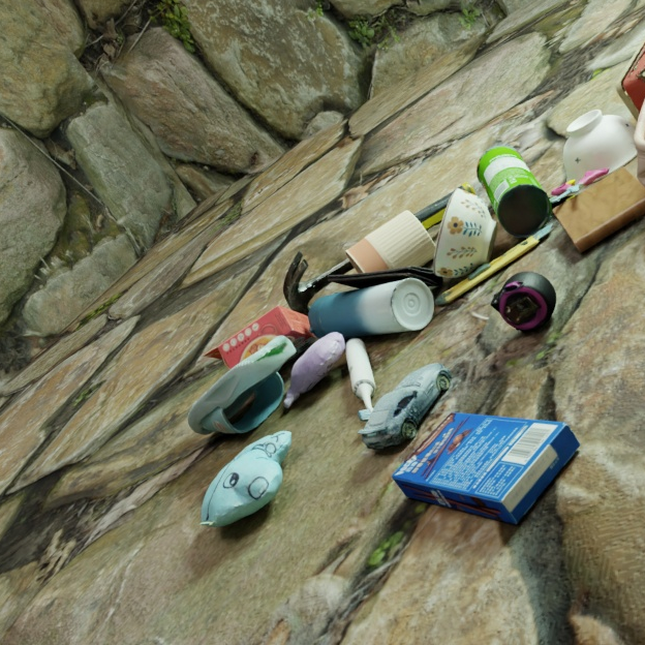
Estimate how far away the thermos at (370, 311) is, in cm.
122.0
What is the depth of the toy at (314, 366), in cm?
118.4
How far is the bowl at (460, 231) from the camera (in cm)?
118.7
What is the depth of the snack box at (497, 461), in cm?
77.2
